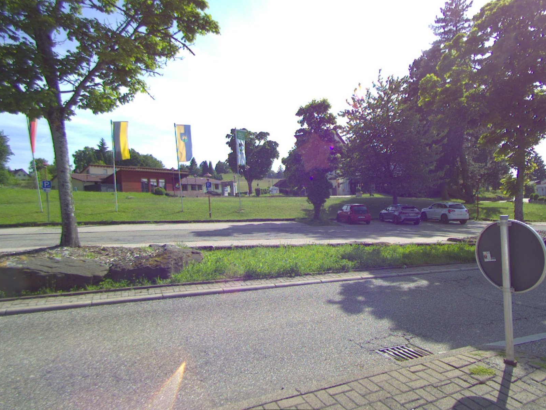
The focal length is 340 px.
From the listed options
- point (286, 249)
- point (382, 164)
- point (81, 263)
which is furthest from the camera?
point (382, 164)

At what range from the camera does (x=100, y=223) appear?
911 inches

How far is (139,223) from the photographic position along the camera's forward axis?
22694mm

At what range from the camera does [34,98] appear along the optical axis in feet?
21.0

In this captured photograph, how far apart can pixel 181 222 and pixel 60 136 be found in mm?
17716

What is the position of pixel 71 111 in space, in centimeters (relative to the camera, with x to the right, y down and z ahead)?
(-443, -198, 766)

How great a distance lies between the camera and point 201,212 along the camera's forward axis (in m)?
28.7

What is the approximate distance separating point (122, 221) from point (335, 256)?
20.5 meters

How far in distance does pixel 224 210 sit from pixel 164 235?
13201 millimetres

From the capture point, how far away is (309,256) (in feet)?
26.7

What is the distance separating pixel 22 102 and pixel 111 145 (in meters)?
22.0

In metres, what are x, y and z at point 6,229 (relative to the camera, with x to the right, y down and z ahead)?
(-14.68, 1.28, 19.33)

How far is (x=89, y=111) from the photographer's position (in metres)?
7.78

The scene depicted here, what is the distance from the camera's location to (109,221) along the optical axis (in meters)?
24.2

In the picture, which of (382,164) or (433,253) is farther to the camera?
(382,164)

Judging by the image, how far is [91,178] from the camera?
6589 cm

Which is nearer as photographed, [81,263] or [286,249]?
[81,263]

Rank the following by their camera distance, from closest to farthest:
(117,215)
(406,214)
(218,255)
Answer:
1. (218,255)
2. (406,214)
3. (117,215)

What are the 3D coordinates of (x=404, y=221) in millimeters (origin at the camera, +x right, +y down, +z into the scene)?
(10067, 1204, 25247)

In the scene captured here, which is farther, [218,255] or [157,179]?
[157,179]

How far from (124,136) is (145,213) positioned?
19.6 ft

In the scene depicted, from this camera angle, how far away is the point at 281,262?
7113 millimetres

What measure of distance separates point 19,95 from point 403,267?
8368 mm
